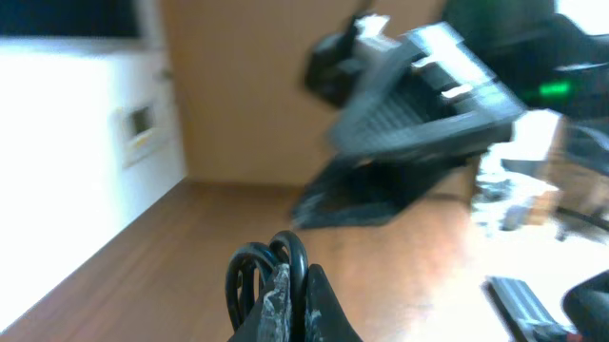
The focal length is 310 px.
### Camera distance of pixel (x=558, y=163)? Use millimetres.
~2187 mm

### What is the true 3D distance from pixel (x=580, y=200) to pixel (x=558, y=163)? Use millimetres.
~342 mm

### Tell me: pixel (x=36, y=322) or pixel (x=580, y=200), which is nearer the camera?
Pixel (x=36, y=322)

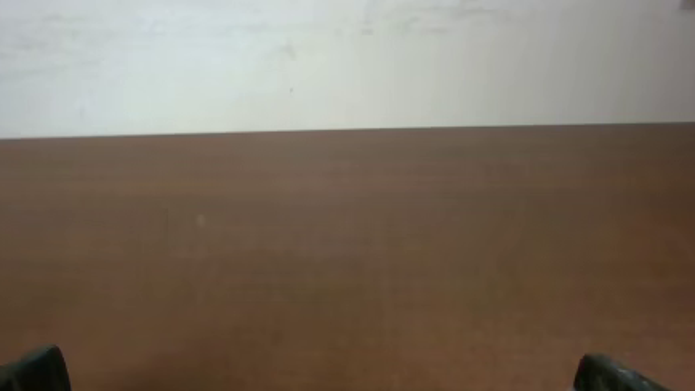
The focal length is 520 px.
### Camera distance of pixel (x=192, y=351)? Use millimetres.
~329 mm

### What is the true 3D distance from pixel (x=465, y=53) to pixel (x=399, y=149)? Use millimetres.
~129 mm

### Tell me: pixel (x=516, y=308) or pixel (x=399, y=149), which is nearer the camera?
Pixel (x=516, y=308)

